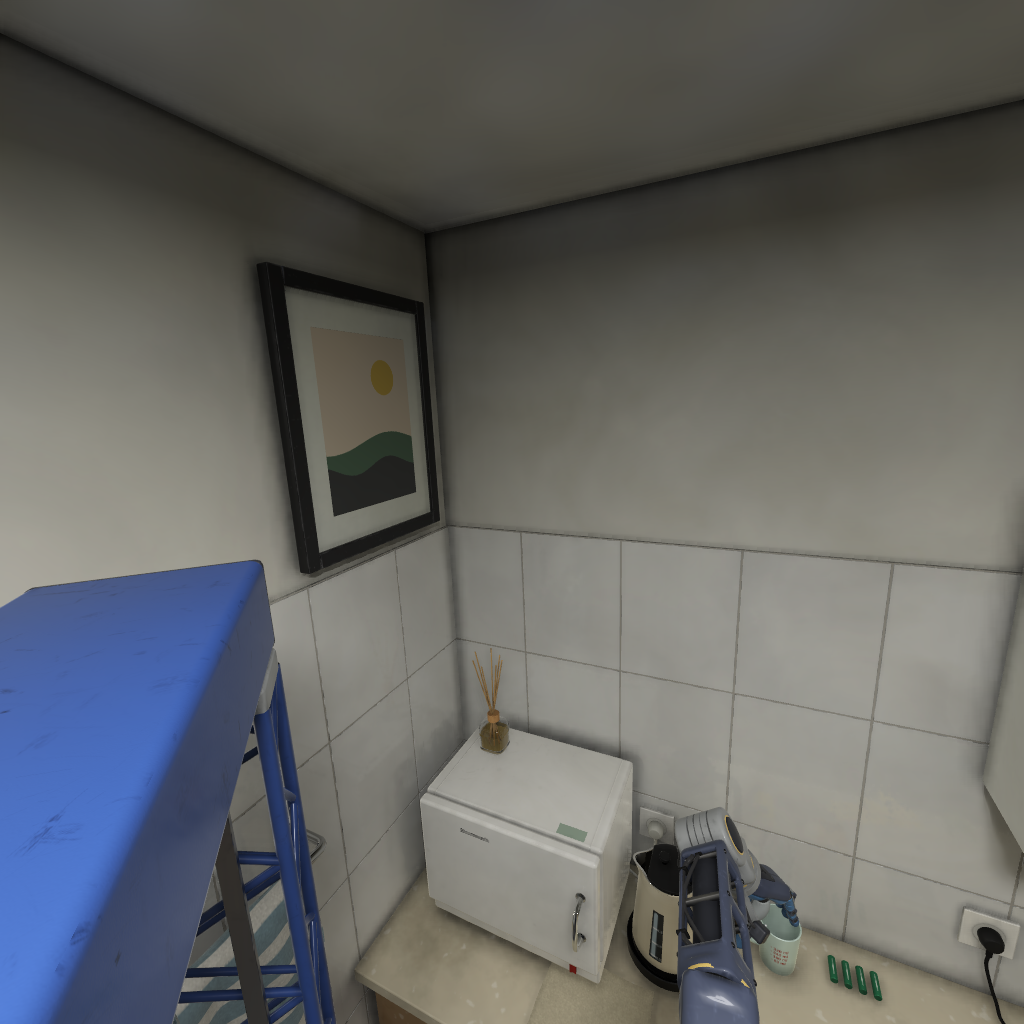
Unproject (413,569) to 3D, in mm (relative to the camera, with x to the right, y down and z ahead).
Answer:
(-240, 140, 1209)

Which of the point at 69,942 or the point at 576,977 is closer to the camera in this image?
the point at 69,942

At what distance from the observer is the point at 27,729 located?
5.86 inches

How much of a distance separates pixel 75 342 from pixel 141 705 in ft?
2.134

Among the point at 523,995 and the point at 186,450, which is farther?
the point at 523,995

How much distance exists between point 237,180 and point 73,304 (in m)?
0.330

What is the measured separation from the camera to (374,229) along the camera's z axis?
3.387ft

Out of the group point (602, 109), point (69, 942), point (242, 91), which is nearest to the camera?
point (69, 942)

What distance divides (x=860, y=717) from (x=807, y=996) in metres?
0.584

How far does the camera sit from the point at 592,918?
3.198 ft

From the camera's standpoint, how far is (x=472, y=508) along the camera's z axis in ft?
4.267

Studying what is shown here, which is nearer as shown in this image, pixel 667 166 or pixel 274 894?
pixel 274 894

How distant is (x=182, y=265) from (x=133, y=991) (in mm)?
836

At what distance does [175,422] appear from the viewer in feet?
2.300

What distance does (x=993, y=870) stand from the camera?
37.45 inches

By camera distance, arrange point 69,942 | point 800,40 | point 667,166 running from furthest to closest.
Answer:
point 667,166 > point 800,40 > point 69,942

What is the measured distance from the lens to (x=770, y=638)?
1.038 metres

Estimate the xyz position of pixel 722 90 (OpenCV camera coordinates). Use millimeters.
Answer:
(287, -574, 675)

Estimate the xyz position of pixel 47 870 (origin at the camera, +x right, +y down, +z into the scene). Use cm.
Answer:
(-9.6, 7.4, 10.2)

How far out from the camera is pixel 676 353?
1006 millimetres

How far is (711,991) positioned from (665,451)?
839mm

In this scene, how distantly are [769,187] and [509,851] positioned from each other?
54.15 inches

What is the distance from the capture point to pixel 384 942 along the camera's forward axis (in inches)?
45.13
